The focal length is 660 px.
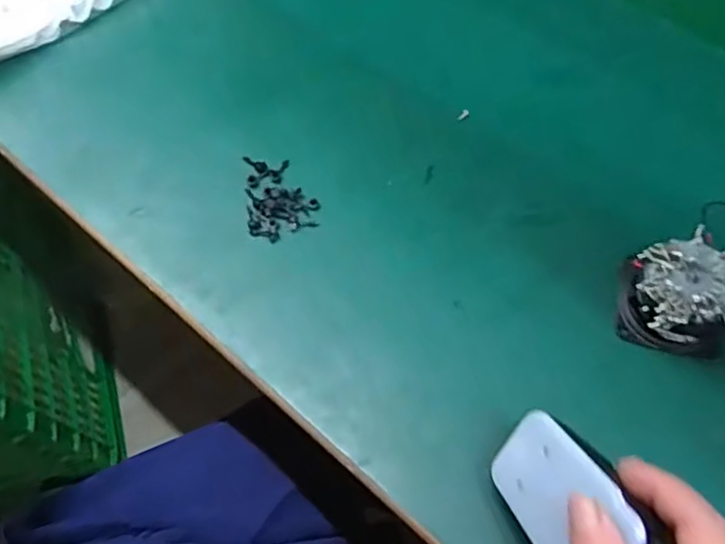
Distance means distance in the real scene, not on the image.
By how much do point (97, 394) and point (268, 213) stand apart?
78.7 centimetres

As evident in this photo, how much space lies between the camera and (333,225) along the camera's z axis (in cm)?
38.8

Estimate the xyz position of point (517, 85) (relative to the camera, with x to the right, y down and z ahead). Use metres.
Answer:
(0.100, -0.120, 0.428)

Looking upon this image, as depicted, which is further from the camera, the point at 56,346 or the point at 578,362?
the point at 56,346

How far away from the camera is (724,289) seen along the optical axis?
1.043 feet

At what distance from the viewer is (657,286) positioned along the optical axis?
32.2 centimetres

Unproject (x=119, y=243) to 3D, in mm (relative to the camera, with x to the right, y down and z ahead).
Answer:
(-142, -16, 386)

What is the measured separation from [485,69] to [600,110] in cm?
7.7

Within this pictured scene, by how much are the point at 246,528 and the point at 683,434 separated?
282 mm

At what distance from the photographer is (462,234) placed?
1.245 feet

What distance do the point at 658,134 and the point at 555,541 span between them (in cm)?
25.6

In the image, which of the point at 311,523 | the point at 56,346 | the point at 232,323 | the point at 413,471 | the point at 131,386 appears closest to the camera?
the point at 413,471

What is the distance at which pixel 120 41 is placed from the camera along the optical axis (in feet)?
1.546

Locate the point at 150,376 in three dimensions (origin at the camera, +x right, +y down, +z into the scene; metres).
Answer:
(-0.362, 0.179, 1.126)

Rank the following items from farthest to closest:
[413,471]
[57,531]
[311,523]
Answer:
1. [311,523]
2. [57,531]
3. [413,471]

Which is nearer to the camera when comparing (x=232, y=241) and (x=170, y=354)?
(x=232, y=241)

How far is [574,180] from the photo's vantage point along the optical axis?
39.5cm

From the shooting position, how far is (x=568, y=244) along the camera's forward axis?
1.221 ft

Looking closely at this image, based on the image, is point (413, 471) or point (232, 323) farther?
point (232, 323)

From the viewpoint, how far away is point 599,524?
24.3 centimetres

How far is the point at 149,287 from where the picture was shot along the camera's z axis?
1.230 feet

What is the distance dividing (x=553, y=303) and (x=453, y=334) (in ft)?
0.186

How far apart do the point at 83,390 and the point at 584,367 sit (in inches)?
33.52
